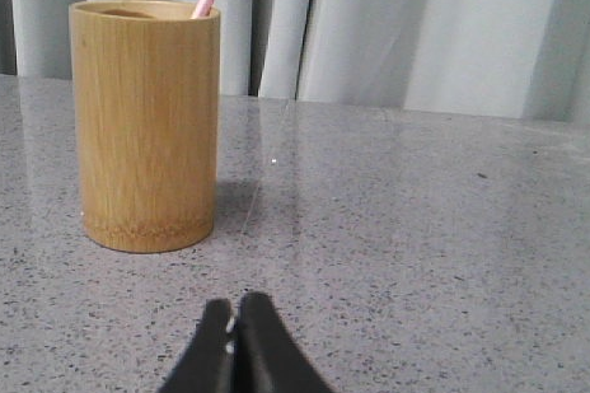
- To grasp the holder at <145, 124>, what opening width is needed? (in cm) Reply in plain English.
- I'd say 7.5 cm.
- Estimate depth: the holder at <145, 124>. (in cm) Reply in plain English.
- About 31.7 cm.
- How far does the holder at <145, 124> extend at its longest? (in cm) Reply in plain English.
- 14.8 cm end to end.
